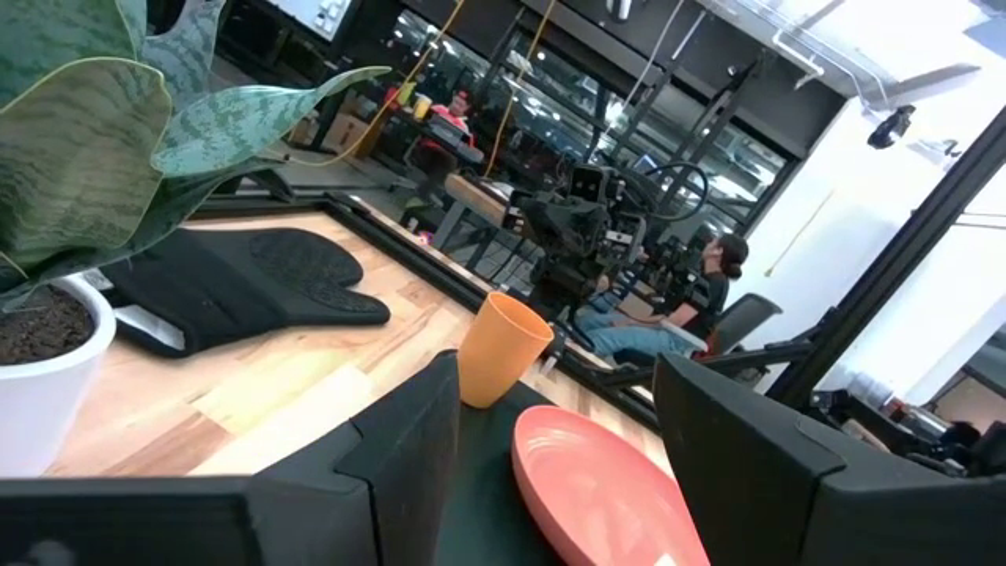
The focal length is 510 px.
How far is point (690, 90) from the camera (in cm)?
437.1
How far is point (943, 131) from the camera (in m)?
4.06
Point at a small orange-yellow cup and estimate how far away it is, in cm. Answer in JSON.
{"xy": [508, 337], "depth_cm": 49.0}
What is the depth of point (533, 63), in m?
4.34
